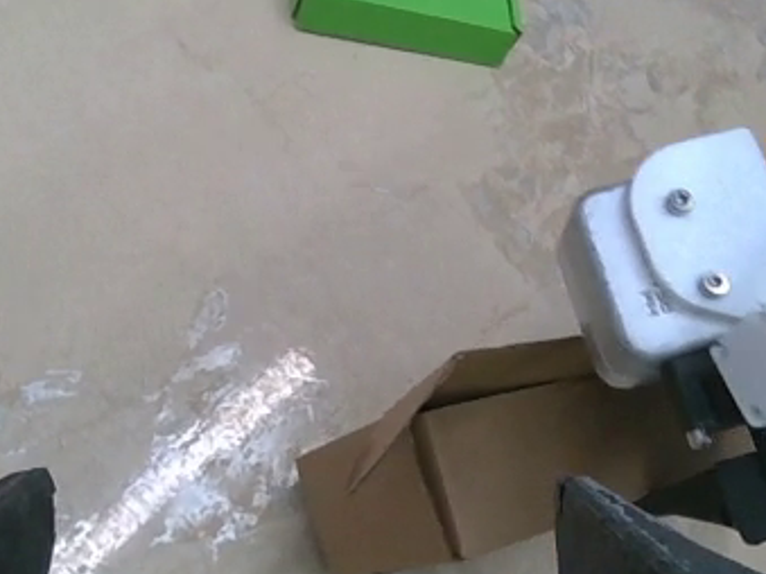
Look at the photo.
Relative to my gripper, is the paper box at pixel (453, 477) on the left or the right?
right
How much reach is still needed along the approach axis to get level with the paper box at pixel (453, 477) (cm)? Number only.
7.2
